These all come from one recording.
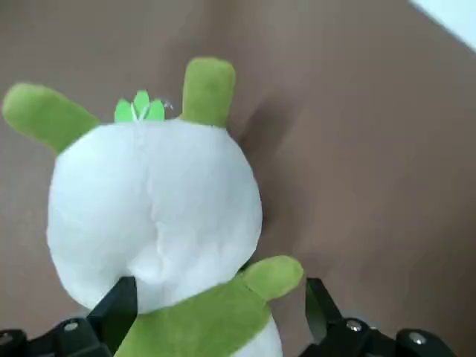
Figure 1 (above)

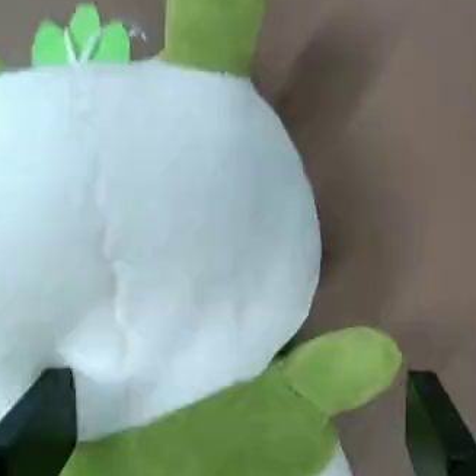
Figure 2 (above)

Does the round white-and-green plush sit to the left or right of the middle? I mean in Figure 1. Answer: left
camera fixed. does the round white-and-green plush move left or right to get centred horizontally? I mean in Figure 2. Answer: right
